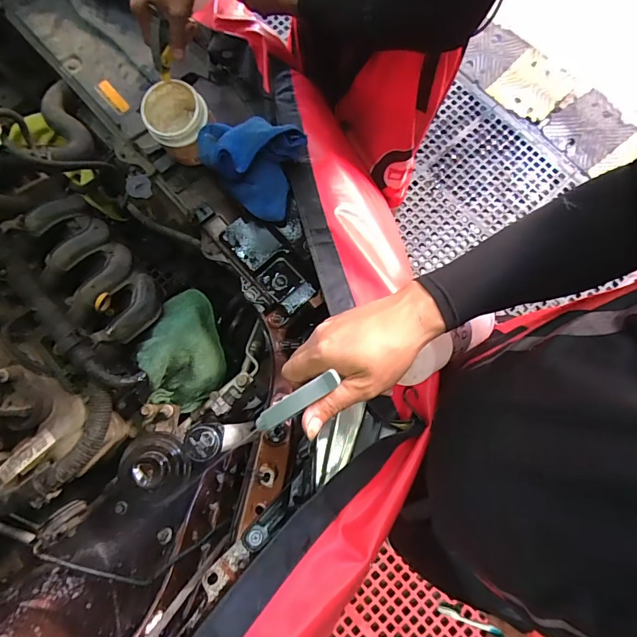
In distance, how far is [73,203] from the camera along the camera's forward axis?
2.338 ft

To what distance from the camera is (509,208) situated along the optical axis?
1.439m

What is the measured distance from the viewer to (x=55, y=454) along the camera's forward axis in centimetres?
56.7

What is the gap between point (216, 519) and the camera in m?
0.607

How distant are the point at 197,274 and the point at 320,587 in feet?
2.841

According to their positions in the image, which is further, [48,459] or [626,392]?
[48,459]

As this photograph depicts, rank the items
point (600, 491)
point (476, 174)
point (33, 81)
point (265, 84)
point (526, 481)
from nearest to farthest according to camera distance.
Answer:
1. point (600, 491)
2. point (526, 481)
3. point (265, 84)
4. point (33, 81)
5. point (476, 174)

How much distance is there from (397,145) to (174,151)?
379 millimetres

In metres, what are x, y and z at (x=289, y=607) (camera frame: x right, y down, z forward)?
(-0.031, 0.307, 0.431)

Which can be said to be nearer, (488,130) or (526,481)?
(526,481)

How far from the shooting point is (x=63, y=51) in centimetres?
71.7

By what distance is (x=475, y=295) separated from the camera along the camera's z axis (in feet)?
1.220

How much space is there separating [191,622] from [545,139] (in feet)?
5.723

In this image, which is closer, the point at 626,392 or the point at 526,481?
the point at 626,392

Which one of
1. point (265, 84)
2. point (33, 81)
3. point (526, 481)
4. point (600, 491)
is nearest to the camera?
point (600, 491)

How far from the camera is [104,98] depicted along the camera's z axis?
2.300 ft

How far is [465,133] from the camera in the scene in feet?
4.890

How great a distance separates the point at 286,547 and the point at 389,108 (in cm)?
63.6

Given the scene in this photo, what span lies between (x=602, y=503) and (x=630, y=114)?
5.906ft

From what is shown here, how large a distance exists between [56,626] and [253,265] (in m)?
0.520

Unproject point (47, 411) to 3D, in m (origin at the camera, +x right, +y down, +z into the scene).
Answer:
(-0.384, 0.131, 0.574)

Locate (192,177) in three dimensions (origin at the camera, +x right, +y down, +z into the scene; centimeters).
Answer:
(-21.8, -24.3, 70.0)

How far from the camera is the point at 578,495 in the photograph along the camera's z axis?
0.809 ft
